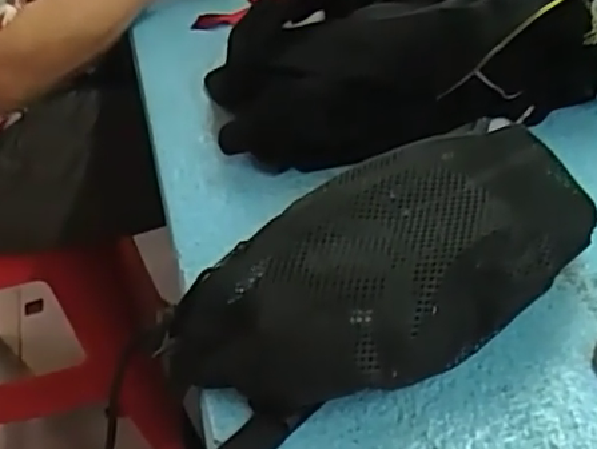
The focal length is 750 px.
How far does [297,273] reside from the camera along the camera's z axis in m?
0.387

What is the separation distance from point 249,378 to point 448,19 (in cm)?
30.1

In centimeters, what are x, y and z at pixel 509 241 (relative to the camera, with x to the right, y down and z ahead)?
(10.9, 0.9, 38.0)

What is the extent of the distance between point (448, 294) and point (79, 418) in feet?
3.178

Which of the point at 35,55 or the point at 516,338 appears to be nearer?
the point at 516,338

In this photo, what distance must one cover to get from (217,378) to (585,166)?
0.322 metres

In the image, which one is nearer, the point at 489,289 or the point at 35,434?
the point at 489,289

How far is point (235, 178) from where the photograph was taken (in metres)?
0.572

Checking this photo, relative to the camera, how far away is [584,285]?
0.459 m

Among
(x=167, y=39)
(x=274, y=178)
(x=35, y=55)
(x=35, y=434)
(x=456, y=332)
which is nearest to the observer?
(x=456, y=332)

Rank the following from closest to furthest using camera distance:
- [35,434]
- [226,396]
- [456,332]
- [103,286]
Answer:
[456,332], [226,396], [103,286], [35,434]

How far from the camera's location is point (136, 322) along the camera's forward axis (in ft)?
3.218

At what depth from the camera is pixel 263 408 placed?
39.7 centimetres

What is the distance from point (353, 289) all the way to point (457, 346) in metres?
0.060

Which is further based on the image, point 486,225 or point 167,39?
point 167,39

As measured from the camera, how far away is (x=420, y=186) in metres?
0.404

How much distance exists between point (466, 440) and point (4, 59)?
497mm

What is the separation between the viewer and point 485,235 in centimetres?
37.7

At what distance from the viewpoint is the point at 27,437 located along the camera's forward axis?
3.904ft

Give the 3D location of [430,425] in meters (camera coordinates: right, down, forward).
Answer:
(0.071, 0.108, 0.393)

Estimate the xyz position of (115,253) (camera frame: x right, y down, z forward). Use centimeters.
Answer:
(-22.1, 3.6, 92.7)

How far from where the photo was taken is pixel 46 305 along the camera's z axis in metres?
1.442

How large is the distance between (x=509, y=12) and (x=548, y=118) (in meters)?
0.107
